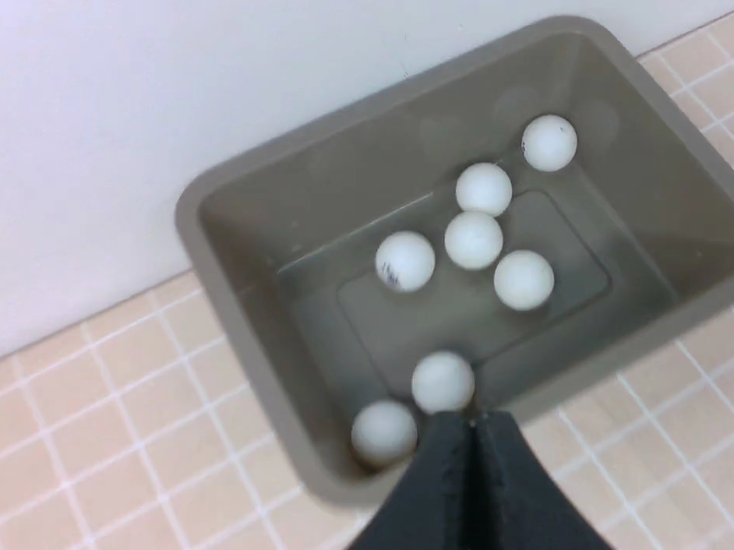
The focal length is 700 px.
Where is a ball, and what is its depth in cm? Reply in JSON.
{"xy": [549, 145], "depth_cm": 49.6}
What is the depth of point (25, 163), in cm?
33.9
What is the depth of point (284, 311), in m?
0.482
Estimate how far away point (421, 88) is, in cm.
42.8
